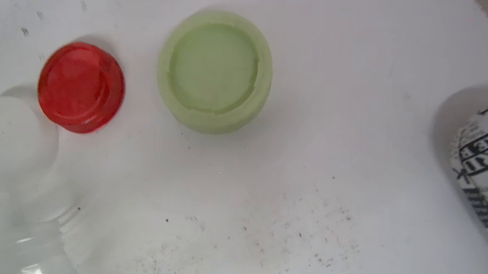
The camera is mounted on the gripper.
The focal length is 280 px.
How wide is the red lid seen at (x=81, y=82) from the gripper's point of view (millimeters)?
around 64 mm

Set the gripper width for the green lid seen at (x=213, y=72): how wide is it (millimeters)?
around 79 mm

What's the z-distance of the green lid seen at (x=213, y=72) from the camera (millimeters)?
around 202 mm

